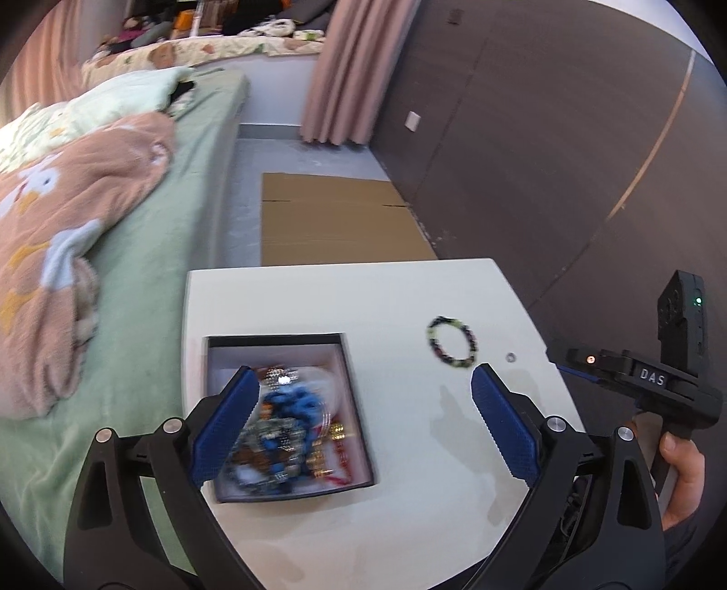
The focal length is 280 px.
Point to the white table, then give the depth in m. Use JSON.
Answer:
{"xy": [409, 295], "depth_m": 0.338}

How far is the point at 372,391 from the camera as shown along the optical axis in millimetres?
250

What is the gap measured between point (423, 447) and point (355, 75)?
62.73 inches

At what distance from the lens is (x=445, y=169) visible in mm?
1039

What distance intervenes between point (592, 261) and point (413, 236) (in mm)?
772

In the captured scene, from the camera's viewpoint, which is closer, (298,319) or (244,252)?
(298,319)

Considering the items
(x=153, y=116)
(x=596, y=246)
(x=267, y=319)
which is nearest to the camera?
(x=267, y=319)

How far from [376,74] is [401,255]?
1.071 metres

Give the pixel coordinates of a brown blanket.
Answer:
[77,218]

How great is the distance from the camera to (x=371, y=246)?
107.0 centimetres

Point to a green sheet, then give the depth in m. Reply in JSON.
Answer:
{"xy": [172, 272], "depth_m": 0.269}

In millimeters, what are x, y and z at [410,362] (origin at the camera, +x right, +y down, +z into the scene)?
(49, 74, 280)

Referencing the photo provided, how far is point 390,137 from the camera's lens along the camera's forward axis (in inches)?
55.20

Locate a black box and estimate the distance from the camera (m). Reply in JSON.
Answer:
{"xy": [345, 371], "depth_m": 0.195}

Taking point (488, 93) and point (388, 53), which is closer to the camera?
point (488, 93)

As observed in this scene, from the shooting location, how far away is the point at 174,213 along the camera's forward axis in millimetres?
325

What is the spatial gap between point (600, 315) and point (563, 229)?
0.249m

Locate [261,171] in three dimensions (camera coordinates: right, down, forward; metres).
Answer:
(-0.500, -0.590, 1.224)

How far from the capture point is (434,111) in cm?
103.4

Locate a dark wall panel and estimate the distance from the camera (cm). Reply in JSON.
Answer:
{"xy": [545, 159], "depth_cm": 61.0}

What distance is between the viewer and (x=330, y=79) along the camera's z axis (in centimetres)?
115.0

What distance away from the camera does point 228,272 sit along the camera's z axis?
28.3 centimetres

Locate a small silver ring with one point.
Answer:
[510,356]
